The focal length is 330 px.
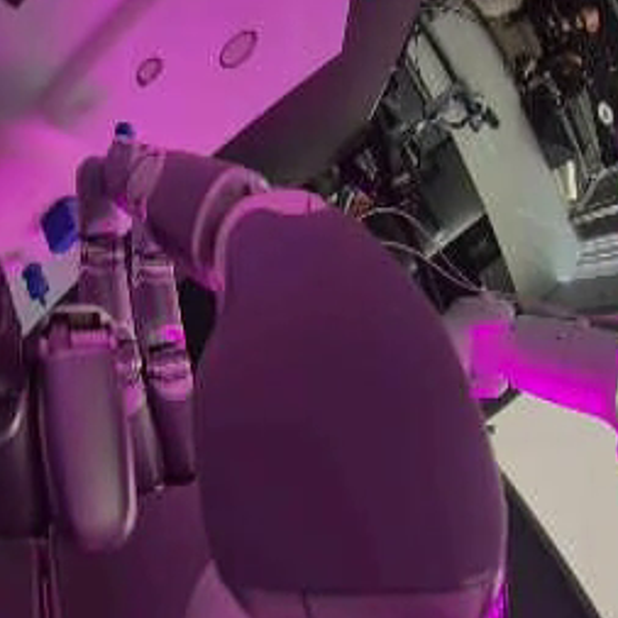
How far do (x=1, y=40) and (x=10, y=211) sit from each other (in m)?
0.085

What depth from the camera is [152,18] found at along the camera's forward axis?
0.091m

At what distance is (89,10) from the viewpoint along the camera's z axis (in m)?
0.072

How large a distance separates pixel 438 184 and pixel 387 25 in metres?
1.318

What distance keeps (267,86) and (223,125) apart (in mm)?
39

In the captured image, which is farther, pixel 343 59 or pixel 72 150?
pixel 343 59

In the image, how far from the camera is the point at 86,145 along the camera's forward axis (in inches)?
4.77

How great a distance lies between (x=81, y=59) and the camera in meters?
0.084

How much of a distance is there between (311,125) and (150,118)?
0.830 ft

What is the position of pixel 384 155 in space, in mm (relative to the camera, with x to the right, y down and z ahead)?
(149, -224, 590)

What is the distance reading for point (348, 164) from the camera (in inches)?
25.84

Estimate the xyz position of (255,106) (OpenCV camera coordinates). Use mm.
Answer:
(-35, -119, 221)

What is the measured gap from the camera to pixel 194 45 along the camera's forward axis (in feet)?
0.389

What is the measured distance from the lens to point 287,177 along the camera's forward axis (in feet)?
1.598

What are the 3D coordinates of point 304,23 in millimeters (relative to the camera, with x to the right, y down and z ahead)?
(5, -135, 169)

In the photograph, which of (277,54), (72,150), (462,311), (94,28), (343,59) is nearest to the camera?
(94,28)

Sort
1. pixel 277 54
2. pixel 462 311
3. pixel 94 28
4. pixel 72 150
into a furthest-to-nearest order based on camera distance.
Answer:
pixel 462 311, pixel 277 54, pixel 72 150, pixel 94 28

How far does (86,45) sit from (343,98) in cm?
32.0

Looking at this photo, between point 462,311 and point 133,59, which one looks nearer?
point 133,59

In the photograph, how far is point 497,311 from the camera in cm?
45.5

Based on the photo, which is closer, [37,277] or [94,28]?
[94,28]

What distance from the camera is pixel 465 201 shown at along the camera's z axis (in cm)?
147.4

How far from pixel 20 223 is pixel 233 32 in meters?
0.137
